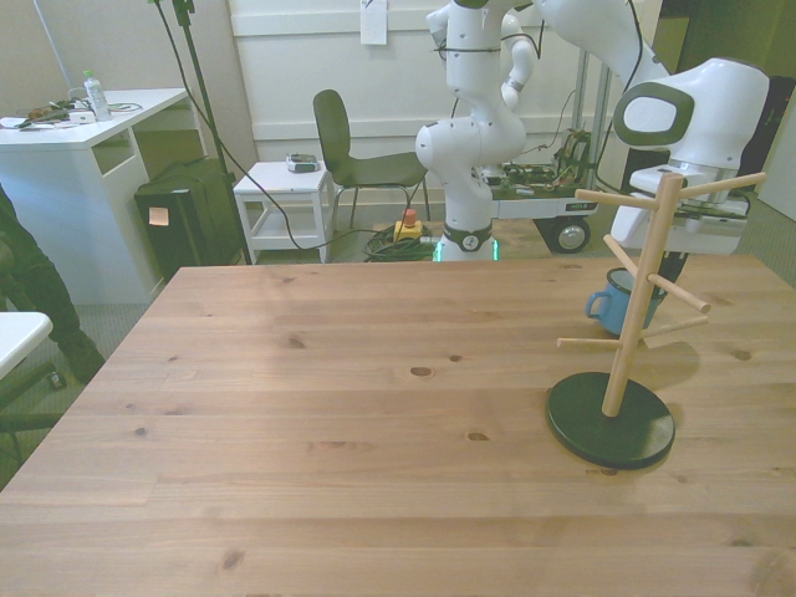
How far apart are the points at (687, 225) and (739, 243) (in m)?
0.100
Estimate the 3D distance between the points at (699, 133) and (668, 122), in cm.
4.1
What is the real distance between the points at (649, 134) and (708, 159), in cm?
8.1
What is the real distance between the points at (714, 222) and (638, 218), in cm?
13.0
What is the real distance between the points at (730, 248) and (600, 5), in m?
0.408
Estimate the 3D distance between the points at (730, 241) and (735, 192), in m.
0.072
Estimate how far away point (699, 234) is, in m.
0.701
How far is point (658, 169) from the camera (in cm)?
67.8
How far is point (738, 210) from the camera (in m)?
0.696
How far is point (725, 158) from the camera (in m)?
0.633
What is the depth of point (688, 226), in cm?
69.3
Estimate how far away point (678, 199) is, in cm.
66.1
